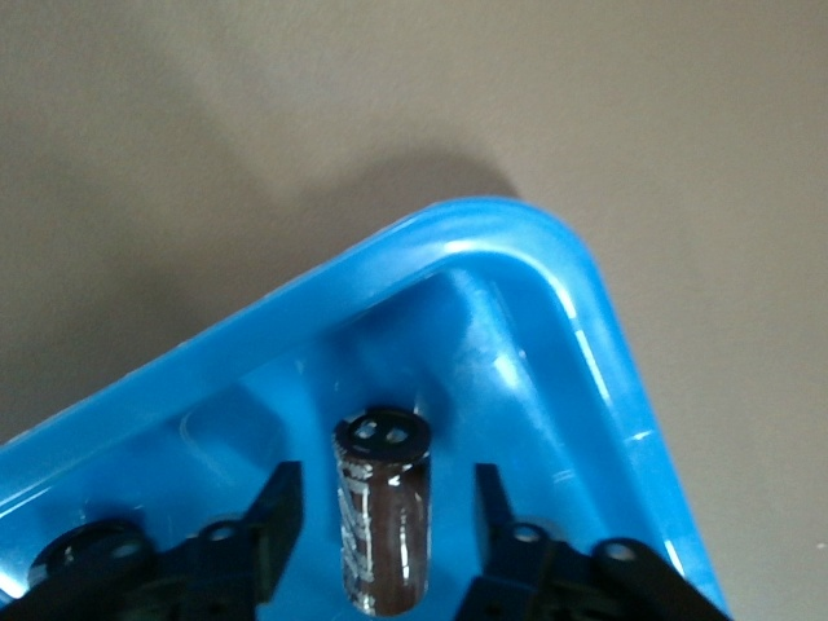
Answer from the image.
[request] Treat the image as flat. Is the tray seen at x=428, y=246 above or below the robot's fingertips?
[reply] In the image, the tray seen at x=428, y=246 is above the robot's fingertips.
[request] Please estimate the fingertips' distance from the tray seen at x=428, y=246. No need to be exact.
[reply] The tray seen at x=428, y=246 sits 9 centimetres from the gripper's fingertips.
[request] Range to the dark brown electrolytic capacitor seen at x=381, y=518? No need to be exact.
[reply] The depth of the dark brown electrolytic capacitor seen at x=381, y=518 is 15 centimetres.
